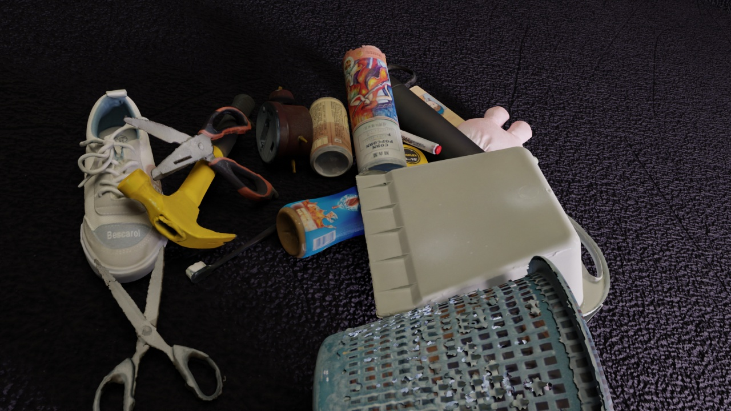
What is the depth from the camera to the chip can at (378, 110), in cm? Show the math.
Edge pixels: (360, 47), (383, 173)
Actual size across the view: about 18.4 cm
Apparent size = sqrt((383 - 360)^2 + (173 - 47)^2) = 128 px
Focal length: about 520 px
Depth = focal length * actual size / apparent size = 520 * 18.4 / 128 = 74.8 cm
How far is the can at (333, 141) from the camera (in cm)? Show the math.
Edge pixels: (330, 96), (331, 177)
Actual size across the view: about 11.4 cm
Apparent size = sqrt((331 - 330)^2 + (177 - 96)^2) = 81 px
Depth = focal length * actual size / apparent size = 520 * 11.4 / 81 = 73.2 cm
